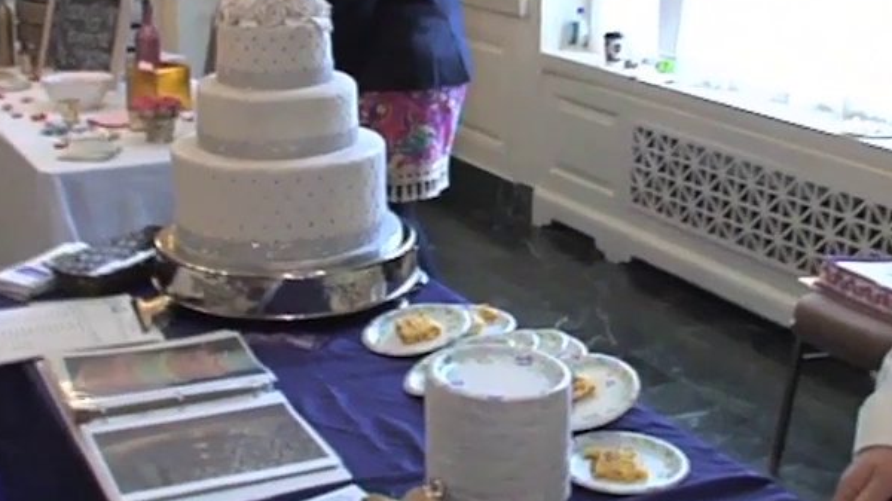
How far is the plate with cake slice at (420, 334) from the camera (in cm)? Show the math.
Edges: (362, 338), (479, 320)
Physical size ~ 16.3 cm
Size in pixels = sqrt((479 - 362)**2 + (338 - 320)**2) = 118 px
Focal length ~ 1340 px
Distance from the camera = focal length * physical size / size in pixels = 1340 * 16.3 / 118 = 185.1 cm
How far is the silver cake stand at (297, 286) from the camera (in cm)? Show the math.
Edges: (155, 277), (421, 262)
Physical size ~ 37.3 cm
Size in pixels = sqrt((421 - 155)**2 + (277 - 262)**2) = 266 px
Distance from the camera = focal length * physical size / size in pixels = 1340 * 37.3 / 266 = 187.9 cm
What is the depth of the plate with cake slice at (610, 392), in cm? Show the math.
Edges: (594, 353), (594, 429)
Physical size ~ 9.5 cm
Size in pixels = 429 - 353 = 76 px
Distance from the camera = focal length * physical size / size in pixels = 1340 * 9.5 / 76 = 167.5 cm
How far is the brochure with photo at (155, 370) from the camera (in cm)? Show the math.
Edges: (51, 391), (259, 358)
Physical size ~ 26.8 cm
Size in pixels = sqrt((259 - 51)**2 + (391 - 358)**2) = 211 px
Distance from the camera = focal length * physical size / size in pixels = 1340 * 26.8 / 211 = 170.2 cm
